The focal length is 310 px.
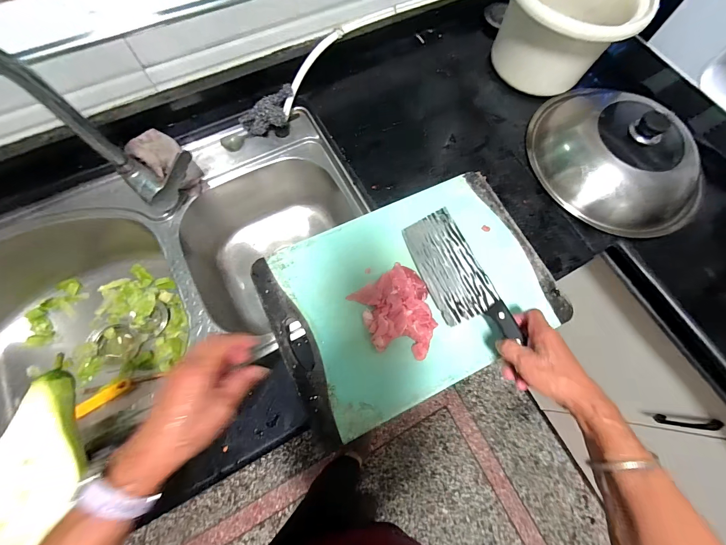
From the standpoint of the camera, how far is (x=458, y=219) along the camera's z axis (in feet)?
1.777

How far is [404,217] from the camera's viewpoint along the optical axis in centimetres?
53.0

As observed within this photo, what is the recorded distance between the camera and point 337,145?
58.7cm

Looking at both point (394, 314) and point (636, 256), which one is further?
point (636, 256)

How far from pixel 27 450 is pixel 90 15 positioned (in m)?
0.591

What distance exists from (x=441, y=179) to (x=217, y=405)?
0.488m

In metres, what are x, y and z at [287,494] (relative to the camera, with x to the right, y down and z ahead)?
(-0.253, 0.748, 1.061)

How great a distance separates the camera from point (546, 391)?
14.12 inches

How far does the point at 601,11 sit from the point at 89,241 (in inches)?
44.17

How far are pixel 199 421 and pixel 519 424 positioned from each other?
1197 mm

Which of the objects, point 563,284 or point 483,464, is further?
point 483,464

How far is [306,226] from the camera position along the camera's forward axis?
0.766m

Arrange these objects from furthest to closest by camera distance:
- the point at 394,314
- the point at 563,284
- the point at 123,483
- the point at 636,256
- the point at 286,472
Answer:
the point at 286,472
the point at 563,284
the point at 636,256
the point at 394,314
the point at 123,483

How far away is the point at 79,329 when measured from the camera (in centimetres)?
67.5

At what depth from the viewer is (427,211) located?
53.6cm

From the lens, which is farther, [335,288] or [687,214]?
[687,214]

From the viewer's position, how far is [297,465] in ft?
3.572

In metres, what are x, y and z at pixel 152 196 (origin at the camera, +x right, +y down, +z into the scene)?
(-0.333, -0.120, 0.498)

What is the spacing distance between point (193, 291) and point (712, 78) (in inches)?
41.36

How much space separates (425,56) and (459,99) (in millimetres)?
128

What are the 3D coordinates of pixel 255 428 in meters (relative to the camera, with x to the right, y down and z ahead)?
(-0.150, 0.218, 0.441)

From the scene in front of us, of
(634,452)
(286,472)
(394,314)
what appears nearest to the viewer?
(634,452)

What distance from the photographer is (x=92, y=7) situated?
45.2cm
